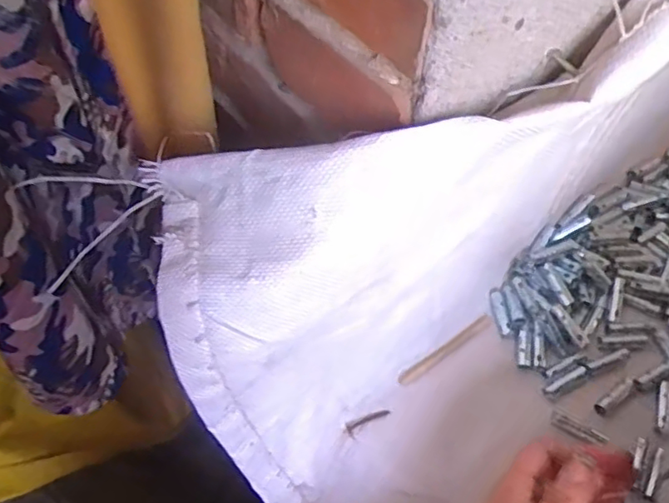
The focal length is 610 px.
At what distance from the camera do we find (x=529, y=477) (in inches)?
13.89

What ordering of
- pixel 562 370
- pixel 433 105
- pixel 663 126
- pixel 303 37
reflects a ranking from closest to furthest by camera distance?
1. pixel 433 105
2. pixel 303 37
3. pixel 562 370
4. pixel 663 126

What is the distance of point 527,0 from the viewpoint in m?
0.250

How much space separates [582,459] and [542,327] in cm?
15.1

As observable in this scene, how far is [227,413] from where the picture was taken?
356 millimetres

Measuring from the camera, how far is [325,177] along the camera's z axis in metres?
0.266

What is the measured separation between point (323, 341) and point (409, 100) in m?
0.164

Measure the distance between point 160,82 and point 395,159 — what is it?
0.153m

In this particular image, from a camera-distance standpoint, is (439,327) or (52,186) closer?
(52,186)

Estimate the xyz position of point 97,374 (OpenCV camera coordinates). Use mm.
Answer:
(-179, 93, 460)

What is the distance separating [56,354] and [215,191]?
0.190m

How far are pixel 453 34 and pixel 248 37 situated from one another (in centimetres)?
16.2

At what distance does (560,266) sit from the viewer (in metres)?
0.514

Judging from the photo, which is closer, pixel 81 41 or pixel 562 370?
pixel 81 41

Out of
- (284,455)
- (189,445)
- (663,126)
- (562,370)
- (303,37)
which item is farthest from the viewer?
(189,445)

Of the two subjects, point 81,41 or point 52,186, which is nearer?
point 81,41

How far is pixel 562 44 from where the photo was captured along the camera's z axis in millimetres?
300

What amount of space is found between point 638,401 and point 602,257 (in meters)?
0.122

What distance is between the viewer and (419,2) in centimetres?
22.2

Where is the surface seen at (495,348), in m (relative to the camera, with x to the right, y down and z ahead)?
(0.129, 0.078, 0.490)

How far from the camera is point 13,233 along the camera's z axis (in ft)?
1.060

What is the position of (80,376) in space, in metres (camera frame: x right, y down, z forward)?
(-0.183, 0.090, 0.438)

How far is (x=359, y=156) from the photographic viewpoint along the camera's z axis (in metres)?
0.263
